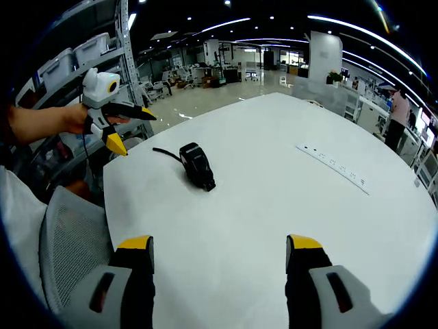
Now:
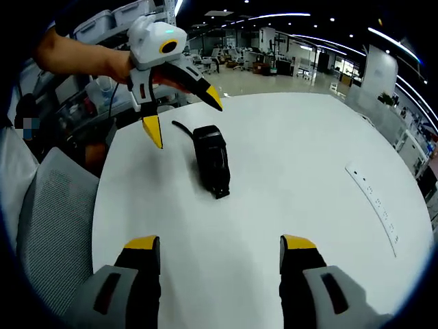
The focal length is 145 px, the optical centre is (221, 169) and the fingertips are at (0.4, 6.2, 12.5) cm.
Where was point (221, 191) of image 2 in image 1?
[210, 185]
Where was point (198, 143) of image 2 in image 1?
[186, 156]
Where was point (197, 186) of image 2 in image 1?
[191, 187]
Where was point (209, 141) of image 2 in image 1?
[194, 153]
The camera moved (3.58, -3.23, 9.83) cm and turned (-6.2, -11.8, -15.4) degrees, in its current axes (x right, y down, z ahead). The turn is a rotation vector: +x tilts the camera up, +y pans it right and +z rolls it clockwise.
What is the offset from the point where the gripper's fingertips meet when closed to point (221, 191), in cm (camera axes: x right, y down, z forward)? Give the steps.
In image 1: (210, 185)
Lens distortion: small
With the camera's turn undone = (210, 185) rotated by (6.2, 11.8, 15.4) degrees = (238, 170)
Parallax in y = 170 - 191 = -21 px
Pixels from centre = 170 - 169 = 1 px
Depth = (focal length * move down - pixels from centre * move ahead) / parallax = (145 * (-3.23) - 1 * 9.83) / (-21) = (-468.35 - 9.83) / (-21) = -478.18 / (-21) = 22.8 cm
Right of the camera ≈ 0.1 cm
Down from the camera ≈ 3.6 cm
Offset = (right, down, depth) - fingertips = (0.1, 3.6, 22.8) - (0.4, 6.2, 12.5) = (-0.3, -2.6, 10.3) cm
Between the fingers? no
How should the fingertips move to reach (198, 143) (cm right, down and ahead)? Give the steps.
In image 1: (186, 156)
Lens distortion: small
With the camera's turn undone = (186, 156) rotated by (6.2, 11.8, 15.4) degrees = (223, 136)
Parallax in x = 223 - 198 = 25 px
Pixels from centre = 223 - 221 = 2 px
Depth = (focal length * move right - pixels from centre * move ahead) / parallax = (145 * 3.58 - 2 * 9.83) / 25 = (519.1 - 19.66) / 25 = 499.44 / 25 = 20.0 cm
Right of the camera = (x - centre x) * depth / focal length = (198 - 221) * 20.0 / 145 = -3.2 cm
Down from the camera = (y - centre y) * depth / focal length = (143 - 169) * 20.0 / 145 = -3.6 cm
Offset = (right, down, depth) - fingertips = (-3.2, -3.6, 20.0) - (0.4, 6.2, 12.5) = (-3.6, -9.8, 7.5) cm
Between the fingers? no
